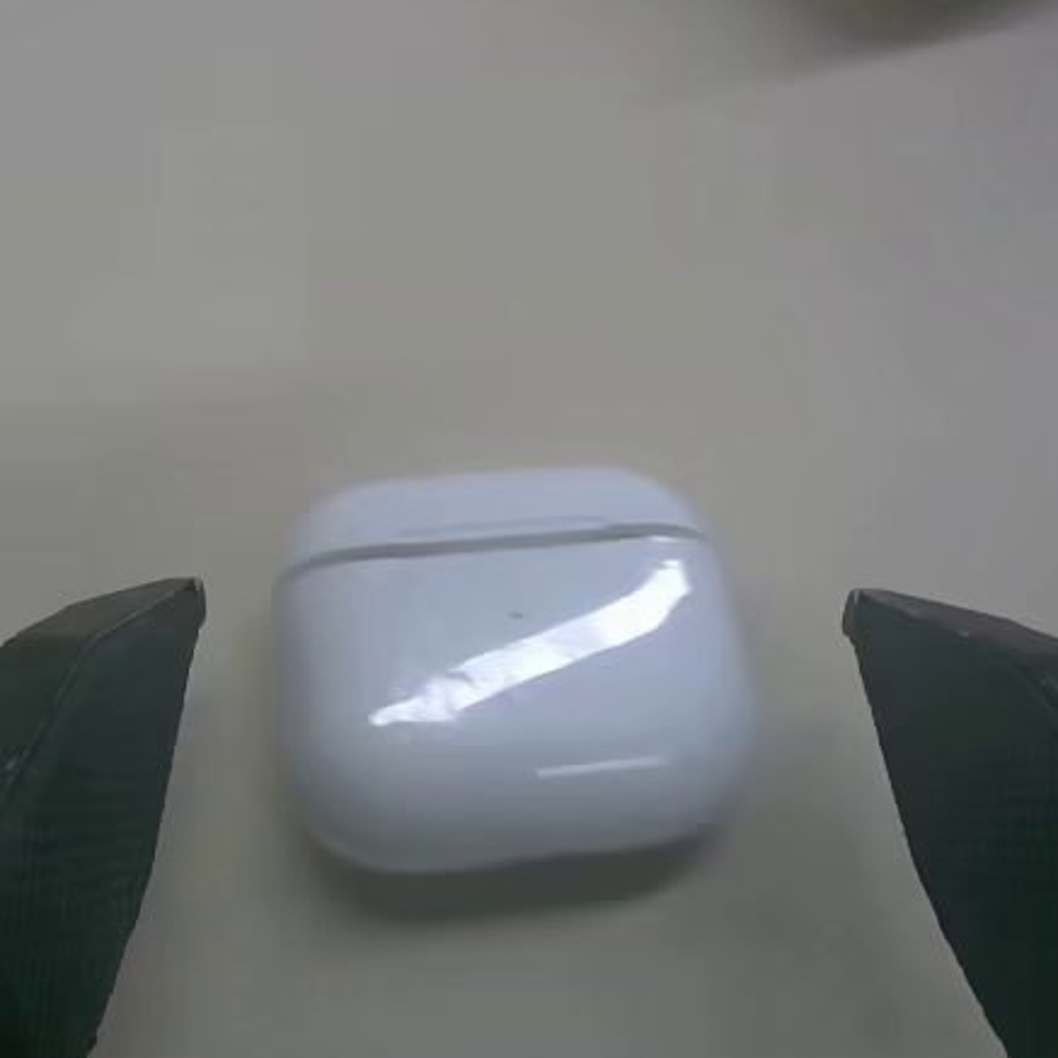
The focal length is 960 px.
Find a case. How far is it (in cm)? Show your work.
Location: (514, 659)
Opposite edges: (284, 686), (740, 653)
Span in pixels = √((740 - 284)² + (686 - 653)²) = 457 px
Real span ≈ 4.4 cm
Depth = focal length × real span / span in pixels = 960 × 4.4 / 457 = 9.2 cm
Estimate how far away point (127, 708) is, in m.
0.077
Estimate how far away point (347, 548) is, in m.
0.097
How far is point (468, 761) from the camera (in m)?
0.085
